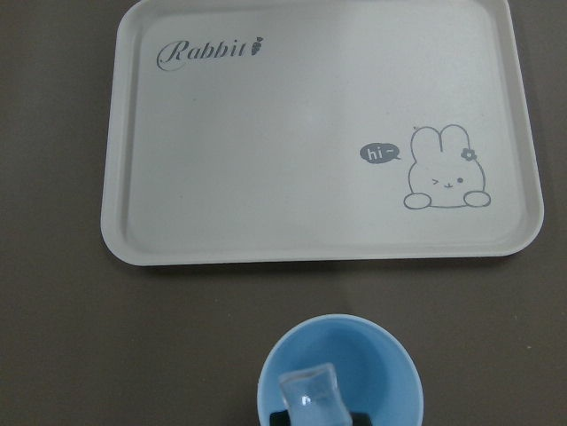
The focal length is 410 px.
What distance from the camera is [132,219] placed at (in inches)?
12.03

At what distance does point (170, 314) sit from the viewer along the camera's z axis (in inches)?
11.32

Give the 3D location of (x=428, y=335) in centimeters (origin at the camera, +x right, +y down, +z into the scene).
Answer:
(9.5, 8.2, 27.1)

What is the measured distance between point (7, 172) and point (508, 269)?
38.1cm

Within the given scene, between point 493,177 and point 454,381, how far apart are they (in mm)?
142

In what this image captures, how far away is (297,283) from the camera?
285 millimetres

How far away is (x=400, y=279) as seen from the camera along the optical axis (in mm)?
280

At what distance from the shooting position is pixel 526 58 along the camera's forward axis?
12.25 inches

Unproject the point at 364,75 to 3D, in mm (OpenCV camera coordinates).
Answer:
(62, -105, 318)

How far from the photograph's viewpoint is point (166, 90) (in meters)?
0.329

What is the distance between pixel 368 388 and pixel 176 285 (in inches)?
5.75

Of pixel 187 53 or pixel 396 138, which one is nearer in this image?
pixel 396 138

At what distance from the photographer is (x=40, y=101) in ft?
1.107

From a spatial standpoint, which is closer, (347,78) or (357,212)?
(357,212)

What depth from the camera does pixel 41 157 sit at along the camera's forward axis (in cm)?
32.5

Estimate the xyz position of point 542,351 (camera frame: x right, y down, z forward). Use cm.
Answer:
(16.6, 9.0, 26.3)

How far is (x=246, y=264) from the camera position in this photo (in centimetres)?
29.2

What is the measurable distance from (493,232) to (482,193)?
28mm

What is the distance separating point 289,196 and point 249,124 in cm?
6.6

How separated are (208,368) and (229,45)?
248 mm
